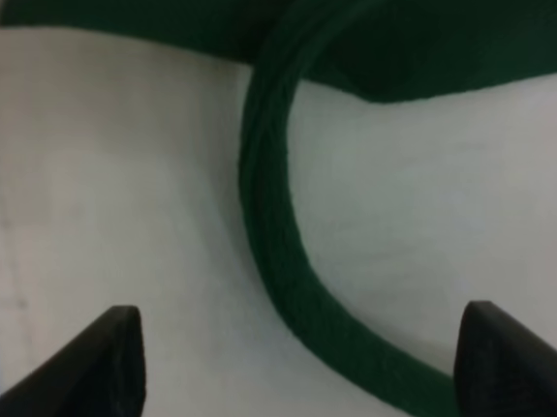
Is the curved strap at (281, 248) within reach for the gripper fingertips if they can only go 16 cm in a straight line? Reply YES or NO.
YES

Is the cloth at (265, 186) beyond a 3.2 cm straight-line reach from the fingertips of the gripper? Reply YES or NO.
YES

